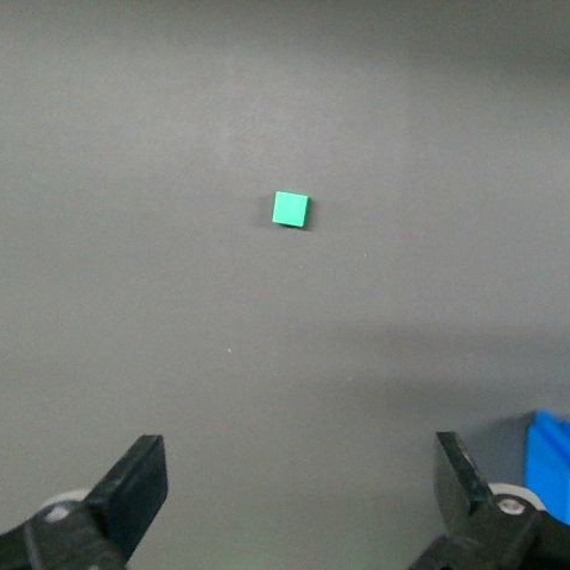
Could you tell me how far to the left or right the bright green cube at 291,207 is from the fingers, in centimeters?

3.5 centimeters to the left

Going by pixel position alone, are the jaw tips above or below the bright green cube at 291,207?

below

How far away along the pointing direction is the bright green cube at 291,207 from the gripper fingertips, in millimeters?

377 millimeters

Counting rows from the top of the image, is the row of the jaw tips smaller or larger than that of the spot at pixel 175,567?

smaller

